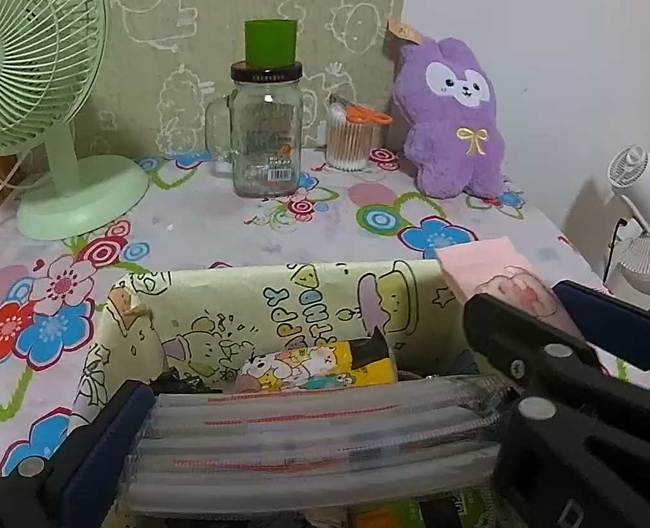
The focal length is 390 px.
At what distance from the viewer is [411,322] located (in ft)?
0.67

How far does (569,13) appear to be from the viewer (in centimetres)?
44.8

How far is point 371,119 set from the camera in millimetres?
417

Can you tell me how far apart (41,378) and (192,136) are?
37.9 centimetres

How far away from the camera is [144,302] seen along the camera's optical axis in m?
0.17

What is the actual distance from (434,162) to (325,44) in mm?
211

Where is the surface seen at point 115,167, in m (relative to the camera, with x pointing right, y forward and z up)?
(-0.255, 0.422, 0.119)

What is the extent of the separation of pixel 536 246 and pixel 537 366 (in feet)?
1.19

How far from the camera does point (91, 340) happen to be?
0.829 ft

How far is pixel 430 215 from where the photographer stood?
0.41m

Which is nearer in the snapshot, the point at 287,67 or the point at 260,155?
the point at 287,67

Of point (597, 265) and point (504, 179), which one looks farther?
point (597, 265)

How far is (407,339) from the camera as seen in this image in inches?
8.24

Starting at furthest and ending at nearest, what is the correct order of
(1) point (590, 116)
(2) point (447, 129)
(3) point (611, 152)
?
1. (3) point (611, 152)
2. (1) point (590, 116)
3. (2) point (447, 129)

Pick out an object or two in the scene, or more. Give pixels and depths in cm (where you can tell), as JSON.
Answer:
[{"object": "clear ribbed plastic pouch", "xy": [313, 449]}, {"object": "yellow cartoon-print fabric bin", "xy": [286, 291], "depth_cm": 17.9}]

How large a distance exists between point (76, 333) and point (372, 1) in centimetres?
49.5

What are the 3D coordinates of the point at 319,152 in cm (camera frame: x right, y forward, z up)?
(-0.7, 52.3, 15.2)

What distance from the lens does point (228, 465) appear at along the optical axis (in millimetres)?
81
